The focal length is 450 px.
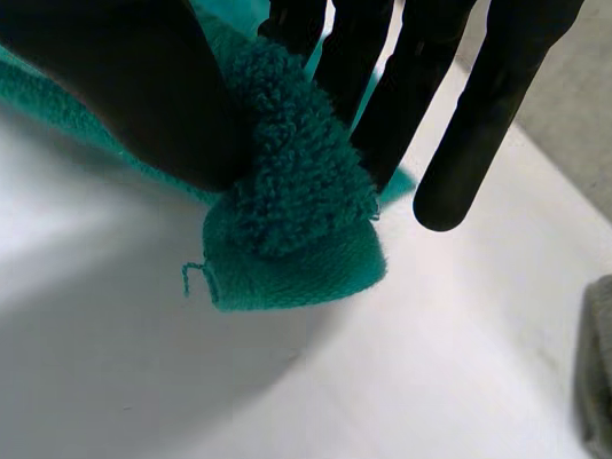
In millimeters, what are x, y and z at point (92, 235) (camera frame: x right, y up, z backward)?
(-78, -2, -164)

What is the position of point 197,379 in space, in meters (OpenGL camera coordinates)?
(-0.037, -0.051, -0.155)

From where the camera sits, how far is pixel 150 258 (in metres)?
0.172

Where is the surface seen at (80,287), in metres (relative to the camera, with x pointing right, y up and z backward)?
(-0.075, -0.020, -0.150)

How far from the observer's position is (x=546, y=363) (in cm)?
28.5

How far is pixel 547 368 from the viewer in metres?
0.283

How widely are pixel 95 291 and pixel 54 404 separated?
38mm

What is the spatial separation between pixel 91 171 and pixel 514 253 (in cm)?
30.5

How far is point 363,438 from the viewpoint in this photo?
0.588 ft

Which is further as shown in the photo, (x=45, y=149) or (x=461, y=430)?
(x=461, y=430)

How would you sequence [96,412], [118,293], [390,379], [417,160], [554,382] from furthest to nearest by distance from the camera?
[417,160] > [554,382] > [390,379] > [118,293] > [96,412]

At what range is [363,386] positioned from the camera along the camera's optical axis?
19.4 centimetres

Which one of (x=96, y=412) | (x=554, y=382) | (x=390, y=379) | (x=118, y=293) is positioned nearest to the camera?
(x=96, y=412)

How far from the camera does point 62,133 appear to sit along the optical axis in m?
0.181

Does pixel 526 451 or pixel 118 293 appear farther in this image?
pixel 526 451

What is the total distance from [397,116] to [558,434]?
21.4cm

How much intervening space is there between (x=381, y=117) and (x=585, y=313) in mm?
308

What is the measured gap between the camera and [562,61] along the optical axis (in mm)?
555

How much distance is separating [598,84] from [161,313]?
596 millimetres

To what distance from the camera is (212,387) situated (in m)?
0.157

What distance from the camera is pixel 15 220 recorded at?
15.0 centimetres

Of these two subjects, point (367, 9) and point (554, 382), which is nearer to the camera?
point (367, 9)

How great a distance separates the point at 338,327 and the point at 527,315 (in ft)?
0.561
